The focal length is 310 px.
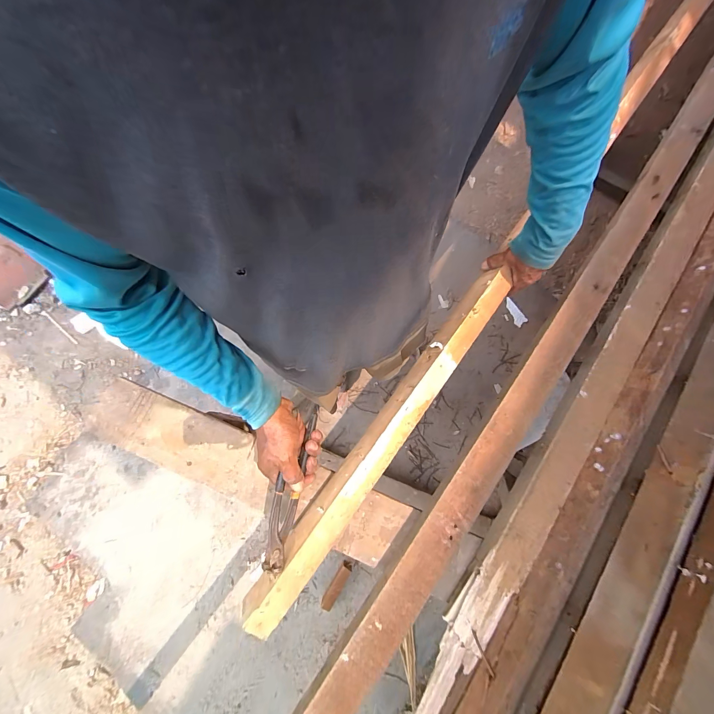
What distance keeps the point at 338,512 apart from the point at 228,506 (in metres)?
0.967

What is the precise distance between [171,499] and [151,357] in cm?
111.1

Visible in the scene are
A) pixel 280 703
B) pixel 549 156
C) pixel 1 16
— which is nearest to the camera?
pixel 1 16

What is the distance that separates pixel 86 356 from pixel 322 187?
1.668 meters

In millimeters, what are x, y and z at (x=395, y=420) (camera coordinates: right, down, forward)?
(60, 100, 484)

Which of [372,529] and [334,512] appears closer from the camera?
[334,512]

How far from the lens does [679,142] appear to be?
67.5 centimetres

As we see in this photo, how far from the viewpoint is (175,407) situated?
54.6 centimetres

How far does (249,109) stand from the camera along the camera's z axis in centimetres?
13.8

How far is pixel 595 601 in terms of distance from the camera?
424mm

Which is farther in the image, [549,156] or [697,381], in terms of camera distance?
[697,381]

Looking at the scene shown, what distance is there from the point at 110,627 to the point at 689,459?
1.721 m

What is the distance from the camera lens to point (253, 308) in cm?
32.2

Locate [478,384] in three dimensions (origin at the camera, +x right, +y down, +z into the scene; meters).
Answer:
(0.522, 0.117, 1.332)

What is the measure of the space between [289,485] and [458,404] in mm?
1027

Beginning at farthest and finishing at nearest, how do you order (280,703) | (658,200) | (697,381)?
(280,703) → (658,200) → (697,381)

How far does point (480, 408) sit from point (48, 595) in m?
1.814

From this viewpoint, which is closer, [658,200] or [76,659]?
[658,200]

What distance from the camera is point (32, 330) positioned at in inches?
55.09

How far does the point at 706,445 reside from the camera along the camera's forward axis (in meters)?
0.450

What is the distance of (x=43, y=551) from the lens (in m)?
1.189

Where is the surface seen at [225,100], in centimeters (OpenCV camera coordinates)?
(-5.7, -11.1, 13.4)

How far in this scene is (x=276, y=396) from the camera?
435 millimetres
